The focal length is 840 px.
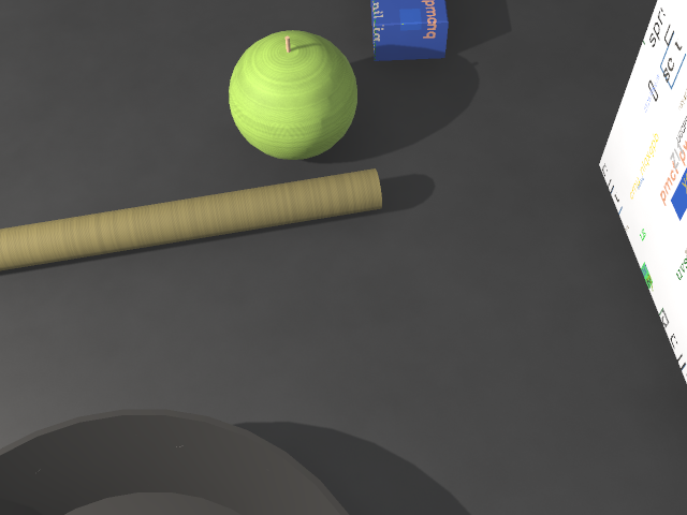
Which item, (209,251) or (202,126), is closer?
(209,251)

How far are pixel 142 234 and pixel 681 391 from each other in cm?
30.7

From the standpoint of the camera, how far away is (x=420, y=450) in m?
0.432

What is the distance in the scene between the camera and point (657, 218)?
0.458m

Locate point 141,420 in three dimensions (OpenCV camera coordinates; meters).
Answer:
(-0.097, 0.078, 0.398)

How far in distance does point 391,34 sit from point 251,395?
0.266 metres

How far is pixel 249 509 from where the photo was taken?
40.6 cm

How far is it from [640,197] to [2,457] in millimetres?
360

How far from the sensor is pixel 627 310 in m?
0.474

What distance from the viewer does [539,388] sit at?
0.449 metres

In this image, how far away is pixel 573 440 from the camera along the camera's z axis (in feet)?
1.421

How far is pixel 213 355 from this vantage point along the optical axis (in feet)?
1.522

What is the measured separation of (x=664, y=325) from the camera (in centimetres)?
46.6

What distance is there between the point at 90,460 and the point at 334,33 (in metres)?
0.348

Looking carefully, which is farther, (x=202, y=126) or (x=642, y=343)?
(x=202, y=126)

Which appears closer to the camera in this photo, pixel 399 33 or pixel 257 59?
pixel 257 59

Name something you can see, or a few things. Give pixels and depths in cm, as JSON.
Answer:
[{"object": "hammer", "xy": [62, 241], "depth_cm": 48.2}]

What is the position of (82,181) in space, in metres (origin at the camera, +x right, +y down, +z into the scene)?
(-0.169, -0.049, 0.535)
